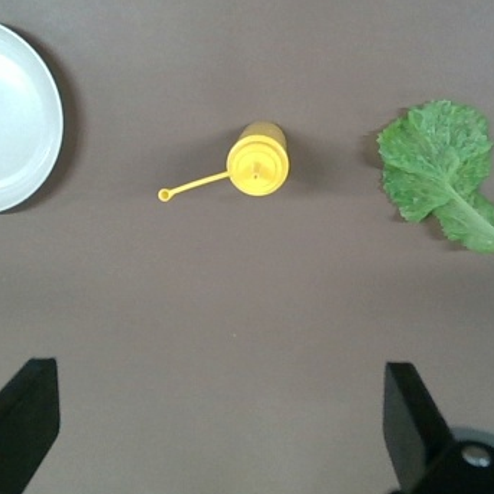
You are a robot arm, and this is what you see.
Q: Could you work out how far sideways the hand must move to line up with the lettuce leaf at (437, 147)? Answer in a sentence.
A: I need to move sideways to line up with the lettuce leaf at (437, 147), and the move is 18.5 cm to the right.
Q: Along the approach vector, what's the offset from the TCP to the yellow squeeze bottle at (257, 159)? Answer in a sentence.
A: The axial distance from the jaws to the yellow squeeze bottle at (257, 159) is 26.1 cm.
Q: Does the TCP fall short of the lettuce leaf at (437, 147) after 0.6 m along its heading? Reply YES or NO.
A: NO
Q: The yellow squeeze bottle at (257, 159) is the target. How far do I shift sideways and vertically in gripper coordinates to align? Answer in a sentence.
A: Aligning the claw with the yellow squeeze bottle at (257, 159) in the gripper's frame takes 0.9 cm to the right and 4.0 cm up.
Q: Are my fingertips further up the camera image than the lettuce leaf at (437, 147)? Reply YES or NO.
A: NO.
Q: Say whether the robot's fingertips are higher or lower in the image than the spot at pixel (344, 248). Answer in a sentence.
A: In the image, the robot's fingertips appear lower than the spot at pixel (344, 248).
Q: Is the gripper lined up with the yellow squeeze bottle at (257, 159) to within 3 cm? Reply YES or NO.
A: NO
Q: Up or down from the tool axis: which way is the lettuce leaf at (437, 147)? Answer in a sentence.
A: For pointing at the lettuce leaf at (437, 147), the required vertical shift in gripper coordinates is up.
